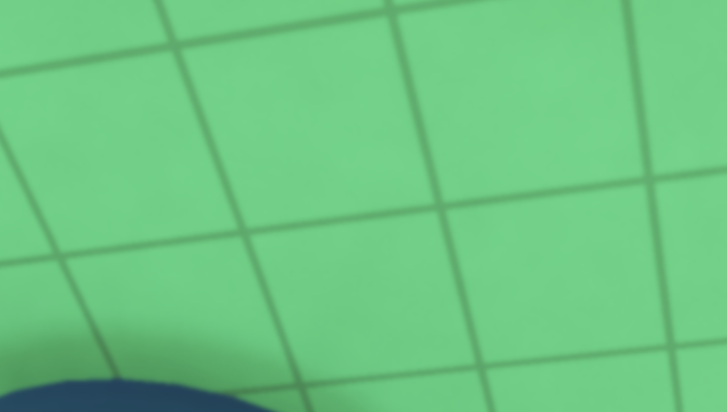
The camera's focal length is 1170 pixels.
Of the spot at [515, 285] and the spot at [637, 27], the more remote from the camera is the spot at [515, 285].
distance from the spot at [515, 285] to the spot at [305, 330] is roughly 3.4 cm
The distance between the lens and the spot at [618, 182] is 15.9 cm.
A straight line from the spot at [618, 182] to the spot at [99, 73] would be 7.2 cm long.
